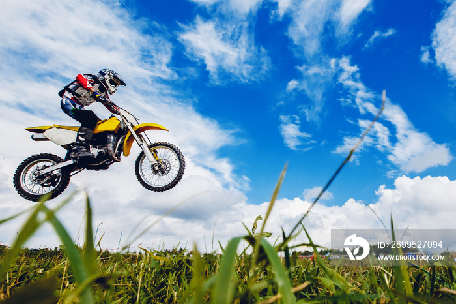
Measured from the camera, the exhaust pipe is 4.18m away.
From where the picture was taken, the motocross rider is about 4.53m away.
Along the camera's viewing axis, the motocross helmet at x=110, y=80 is 4.78m out.
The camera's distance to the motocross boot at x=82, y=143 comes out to 4.28m.
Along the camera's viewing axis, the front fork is 4.22m out.
